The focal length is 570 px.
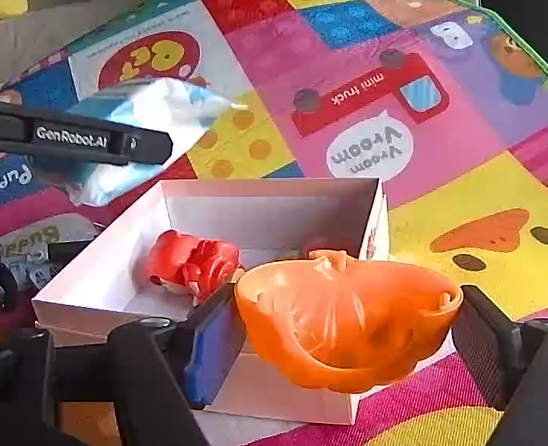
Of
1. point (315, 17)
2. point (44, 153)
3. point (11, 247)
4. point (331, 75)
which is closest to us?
point (44, 153)

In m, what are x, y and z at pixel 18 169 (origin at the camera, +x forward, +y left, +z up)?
(0.604, 0.294, 0.053)

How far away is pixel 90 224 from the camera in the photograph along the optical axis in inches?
22.39

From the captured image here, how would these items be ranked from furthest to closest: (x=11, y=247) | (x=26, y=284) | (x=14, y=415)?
1. (x=11, y=247)
2. (x=26, y=284)
3. (x=14, y=415)

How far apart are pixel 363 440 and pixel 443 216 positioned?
270 millimetres

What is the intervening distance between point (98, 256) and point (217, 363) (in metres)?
0.320

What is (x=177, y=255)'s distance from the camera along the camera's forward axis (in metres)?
0.425

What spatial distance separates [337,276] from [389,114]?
18.79 inches

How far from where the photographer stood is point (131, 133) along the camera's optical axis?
0.255 metres

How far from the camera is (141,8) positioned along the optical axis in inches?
29.12

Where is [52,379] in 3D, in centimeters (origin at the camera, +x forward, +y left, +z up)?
(8.0, 3.4, -2.4)

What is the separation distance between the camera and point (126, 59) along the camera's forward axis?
2.224 feet

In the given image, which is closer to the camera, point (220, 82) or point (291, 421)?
point (291, 421)

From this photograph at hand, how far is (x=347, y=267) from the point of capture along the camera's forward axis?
131 mm

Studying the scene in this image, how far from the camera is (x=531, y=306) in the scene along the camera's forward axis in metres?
0.372

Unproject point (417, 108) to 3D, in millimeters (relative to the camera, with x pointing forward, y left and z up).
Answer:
(575, -149, 120)

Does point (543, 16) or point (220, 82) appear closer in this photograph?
point (220, 82)

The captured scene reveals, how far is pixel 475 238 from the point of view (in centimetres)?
47.3

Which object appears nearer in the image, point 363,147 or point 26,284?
point 26,284

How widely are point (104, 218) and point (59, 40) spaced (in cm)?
94.9

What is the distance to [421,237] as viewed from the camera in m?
0.489

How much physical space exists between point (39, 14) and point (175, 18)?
0.858 metres

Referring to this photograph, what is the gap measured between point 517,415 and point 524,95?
580mm
